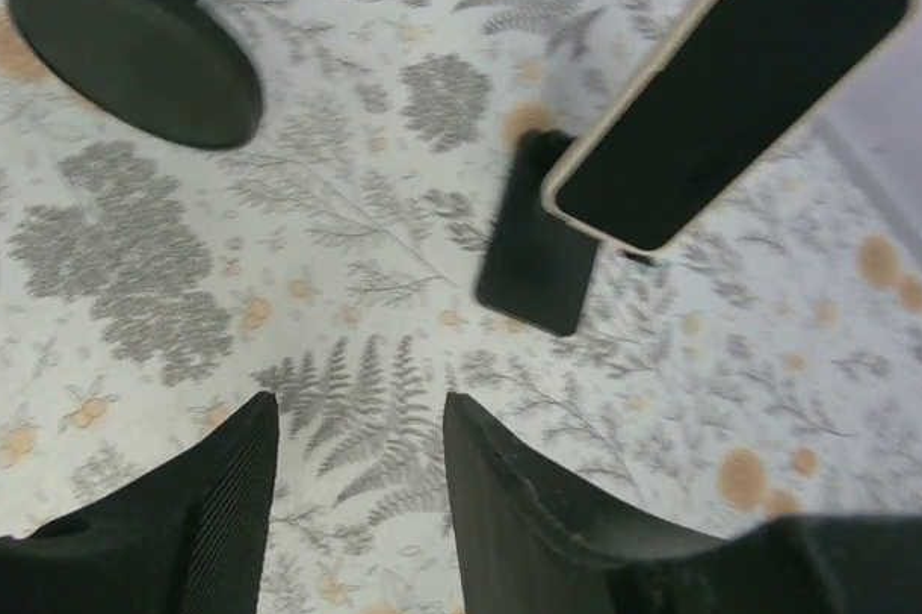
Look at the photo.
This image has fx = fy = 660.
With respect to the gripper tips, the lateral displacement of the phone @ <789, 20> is 16.6 centimeters to the right.
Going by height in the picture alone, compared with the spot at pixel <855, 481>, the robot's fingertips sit higher.
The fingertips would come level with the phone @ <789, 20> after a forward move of 17.1 centimeters.
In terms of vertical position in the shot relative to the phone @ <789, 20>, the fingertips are further down.
